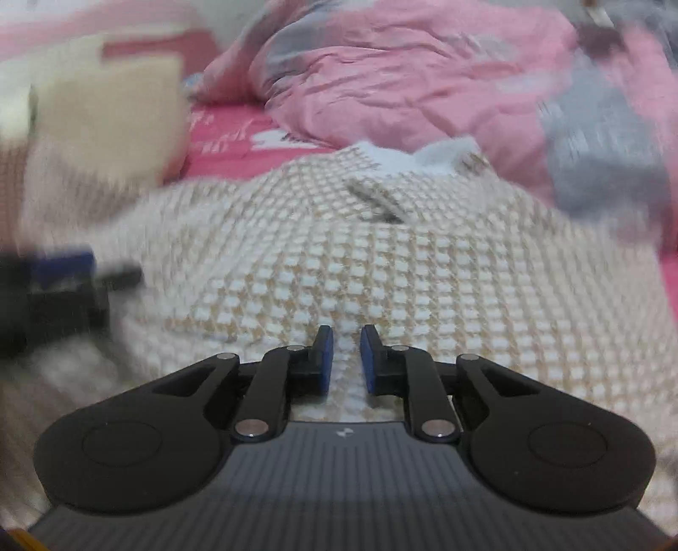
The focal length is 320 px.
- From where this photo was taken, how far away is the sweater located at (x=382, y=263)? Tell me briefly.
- I'd estimate 194 millimeters.
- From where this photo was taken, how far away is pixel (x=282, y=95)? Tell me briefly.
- I'd estimate 595 millimeters.
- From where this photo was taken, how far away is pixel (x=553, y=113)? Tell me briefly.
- I'd estimate 277 millimeters.
